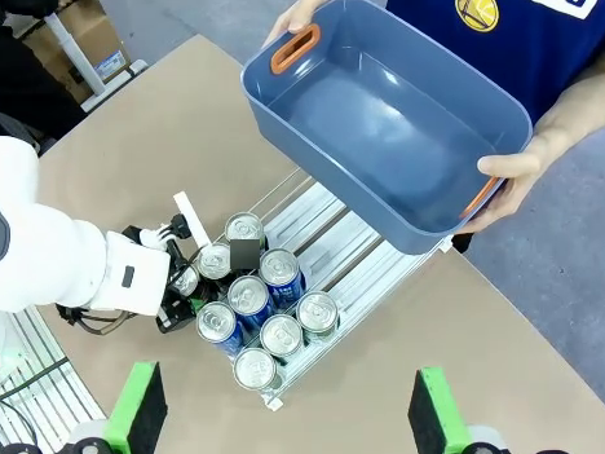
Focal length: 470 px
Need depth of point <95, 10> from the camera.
about 1.71 m

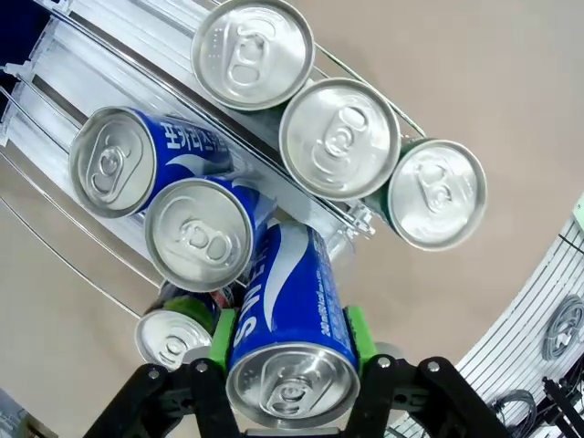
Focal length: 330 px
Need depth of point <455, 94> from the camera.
about 0.26 m

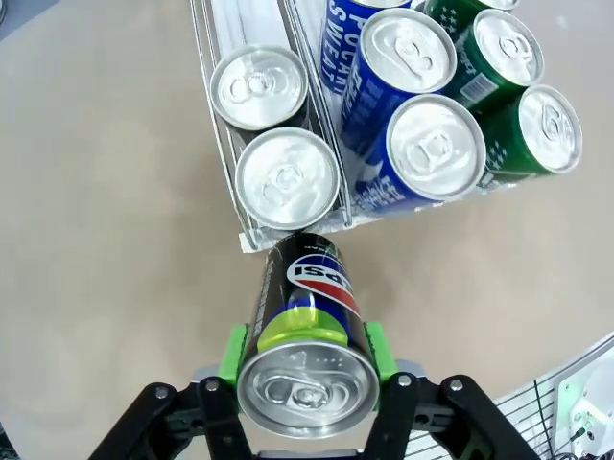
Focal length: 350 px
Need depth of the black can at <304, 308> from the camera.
about 0.12 m

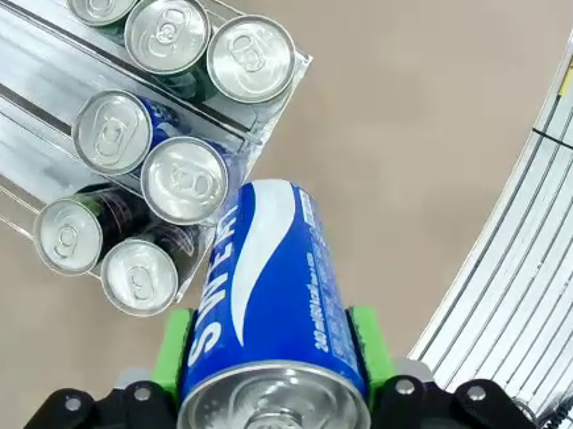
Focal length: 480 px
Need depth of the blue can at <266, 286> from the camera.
about 0.14 m

